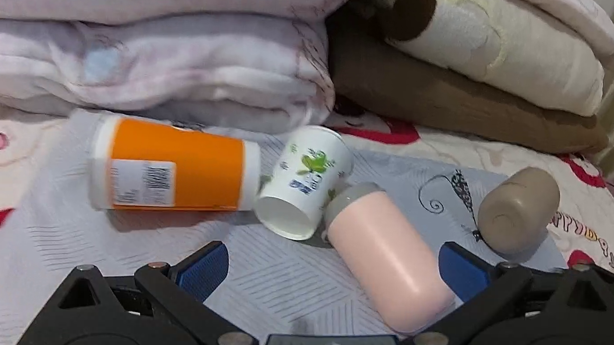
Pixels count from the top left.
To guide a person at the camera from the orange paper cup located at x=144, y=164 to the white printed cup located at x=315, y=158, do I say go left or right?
Right.

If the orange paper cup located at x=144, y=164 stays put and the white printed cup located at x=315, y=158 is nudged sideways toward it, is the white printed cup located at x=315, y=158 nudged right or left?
Left.

